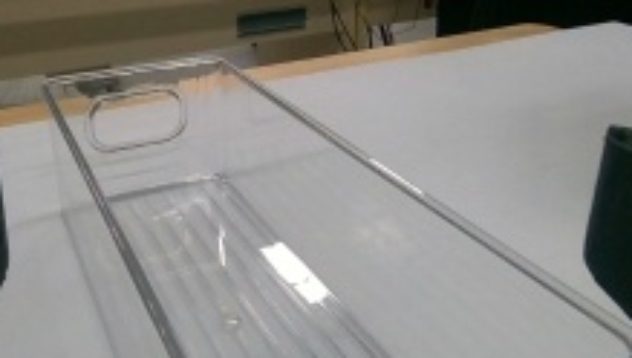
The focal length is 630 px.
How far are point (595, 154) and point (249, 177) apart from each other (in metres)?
0.231

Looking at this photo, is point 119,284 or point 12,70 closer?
point 119,284

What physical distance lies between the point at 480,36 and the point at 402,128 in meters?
0.361

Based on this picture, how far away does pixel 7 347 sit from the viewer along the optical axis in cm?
24.4

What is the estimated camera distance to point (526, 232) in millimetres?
344

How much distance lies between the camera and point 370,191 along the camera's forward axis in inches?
9.23

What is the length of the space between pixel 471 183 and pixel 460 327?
0.185m

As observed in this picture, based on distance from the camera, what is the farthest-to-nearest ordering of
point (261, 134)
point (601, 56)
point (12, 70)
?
point (12, 70) → point (601, 56) → point (261, 134)

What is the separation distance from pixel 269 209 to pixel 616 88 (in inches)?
13.89

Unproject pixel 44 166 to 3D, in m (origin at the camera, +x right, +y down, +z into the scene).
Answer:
(-0.171, -0.008, 0.376)

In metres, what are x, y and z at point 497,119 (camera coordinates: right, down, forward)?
(0.129, -0.044, 0.472)

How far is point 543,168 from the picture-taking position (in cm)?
40.7

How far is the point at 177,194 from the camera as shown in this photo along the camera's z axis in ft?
1.147

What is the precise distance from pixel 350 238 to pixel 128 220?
13.1 centimetres

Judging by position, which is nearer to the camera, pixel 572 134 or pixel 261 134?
pixel 261 134

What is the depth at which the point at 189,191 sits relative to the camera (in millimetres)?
352

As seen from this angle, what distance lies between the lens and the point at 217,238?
1.034 feet

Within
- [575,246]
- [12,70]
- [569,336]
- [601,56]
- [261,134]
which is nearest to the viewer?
[569,336]

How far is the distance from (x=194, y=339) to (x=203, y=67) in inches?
5.82

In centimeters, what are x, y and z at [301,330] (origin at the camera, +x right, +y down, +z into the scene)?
(-0.7, 6.1, 26.2)

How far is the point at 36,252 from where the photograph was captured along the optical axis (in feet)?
0.978

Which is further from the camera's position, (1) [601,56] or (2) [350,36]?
(2) [350,36]

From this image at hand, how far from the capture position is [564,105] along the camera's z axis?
1.648ft
